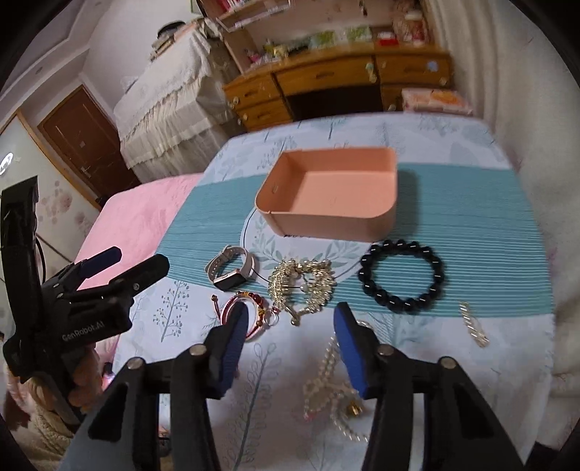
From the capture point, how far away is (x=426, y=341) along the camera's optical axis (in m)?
0.169

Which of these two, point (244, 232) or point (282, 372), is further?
point (244, 232)

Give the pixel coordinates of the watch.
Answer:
(230,270)

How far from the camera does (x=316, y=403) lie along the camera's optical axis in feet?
0.581

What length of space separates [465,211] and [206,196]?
18.56 inches

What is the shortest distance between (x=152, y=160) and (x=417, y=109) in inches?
79.52

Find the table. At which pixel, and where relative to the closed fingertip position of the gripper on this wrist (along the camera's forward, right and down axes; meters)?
(471,225), offset (0.075, 0.221, -0.066)

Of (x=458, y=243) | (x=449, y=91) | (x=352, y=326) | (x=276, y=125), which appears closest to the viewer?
(x=352, y=326)

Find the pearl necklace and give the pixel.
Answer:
[326,380]

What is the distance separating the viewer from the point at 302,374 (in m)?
0.198

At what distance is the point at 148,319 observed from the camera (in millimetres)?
323

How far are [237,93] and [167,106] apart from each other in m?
0.589

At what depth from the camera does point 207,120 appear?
1.121 meters

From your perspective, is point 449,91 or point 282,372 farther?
point 449,91

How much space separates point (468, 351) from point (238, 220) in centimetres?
36.6

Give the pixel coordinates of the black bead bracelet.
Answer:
(401,281)

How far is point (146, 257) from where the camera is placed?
66.3 centimetres

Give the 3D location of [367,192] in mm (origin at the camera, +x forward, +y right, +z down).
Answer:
(288, 106, -79)

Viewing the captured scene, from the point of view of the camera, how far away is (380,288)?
0.710 ft

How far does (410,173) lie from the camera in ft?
0.915

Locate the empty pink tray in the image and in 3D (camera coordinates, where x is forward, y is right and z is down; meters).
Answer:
[326,192], at (0.314, 0.052, -0.083)

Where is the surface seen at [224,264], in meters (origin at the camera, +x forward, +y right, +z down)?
(0.317, -0.099, 0.022)

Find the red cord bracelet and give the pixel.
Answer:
[250, 308]
